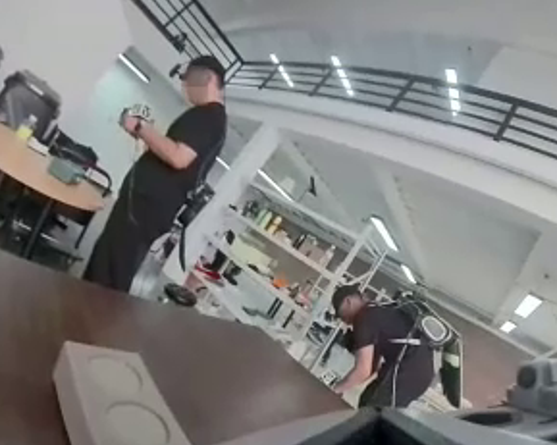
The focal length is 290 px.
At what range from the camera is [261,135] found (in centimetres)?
375.7

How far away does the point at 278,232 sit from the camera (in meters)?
3.143

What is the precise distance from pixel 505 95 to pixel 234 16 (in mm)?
7187

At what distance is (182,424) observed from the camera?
0.417 metres

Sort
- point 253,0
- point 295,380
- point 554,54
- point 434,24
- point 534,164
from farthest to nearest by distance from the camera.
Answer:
1. point 253,0
2. point 434,24
3. point 554,54
4. point 534,164
5. point 295,380

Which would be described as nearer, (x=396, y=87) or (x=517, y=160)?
(x=517, y=160)

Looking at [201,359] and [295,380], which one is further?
[295,380]

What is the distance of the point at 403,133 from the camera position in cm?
250.2

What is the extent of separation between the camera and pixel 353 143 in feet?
9.318

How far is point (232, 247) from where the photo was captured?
3145mm

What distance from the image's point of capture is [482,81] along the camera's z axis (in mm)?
2677

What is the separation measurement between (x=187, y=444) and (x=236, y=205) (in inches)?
136.84

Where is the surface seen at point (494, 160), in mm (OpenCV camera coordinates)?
(1657, -553, 1889)

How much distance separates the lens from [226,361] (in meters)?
0.730

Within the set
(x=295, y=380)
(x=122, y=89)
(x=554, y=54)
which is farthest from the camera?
(x=122, y=89)

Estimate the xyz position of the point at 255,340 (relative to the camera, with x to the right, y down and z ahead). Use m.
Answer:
(-0.096, 0.415, 1.016)

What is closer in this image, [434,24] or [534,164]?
[534,164]

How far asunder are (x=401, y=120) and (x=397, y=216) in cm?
174.2

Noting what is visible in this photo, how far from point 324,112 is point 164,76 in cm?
309.3

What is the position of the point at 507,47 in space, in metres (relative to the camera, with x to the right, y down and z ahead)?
(2.725, -2.432, 2.765)

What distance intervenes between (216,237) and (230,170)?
0.847 metres

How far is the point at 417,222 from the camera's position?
4.151m

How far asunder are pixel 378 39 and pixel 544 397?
6.048 meters
